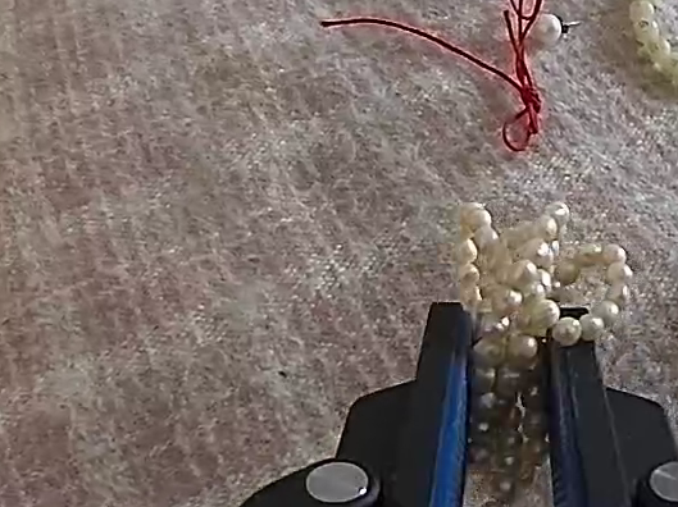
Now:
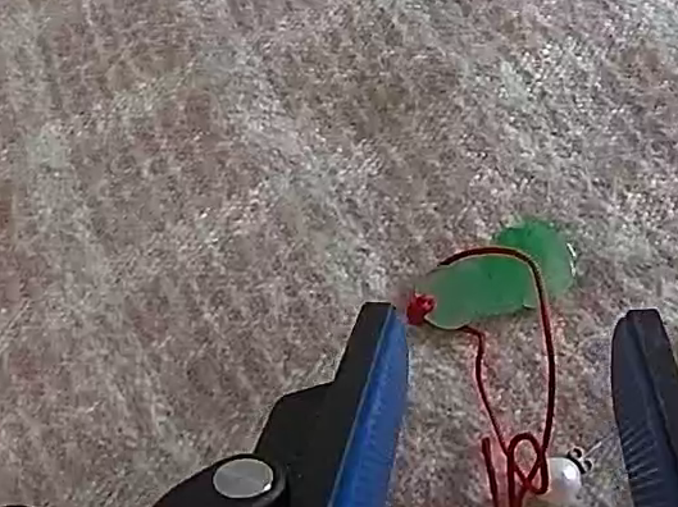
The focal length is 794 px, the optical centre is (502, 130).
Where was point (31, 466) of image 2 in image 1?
[222, 17]
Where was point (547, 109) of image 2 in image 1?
out of view
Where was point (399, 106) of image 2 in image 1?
out of view
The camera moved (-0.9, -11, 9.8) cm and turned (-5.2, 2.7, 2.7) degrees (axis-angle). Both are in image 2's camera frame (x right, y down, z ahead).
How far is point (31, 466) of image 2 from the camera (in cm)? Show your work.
Same point in image 1: (222, 17)
Lens distortion: too large to triangulate
Estimated depth ≈ 11.6 cm
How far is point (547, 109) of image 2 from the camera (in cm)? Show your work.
Same point in image 1: out of view, so can't triangulate
Estimated depth ≈ 17.5 cm
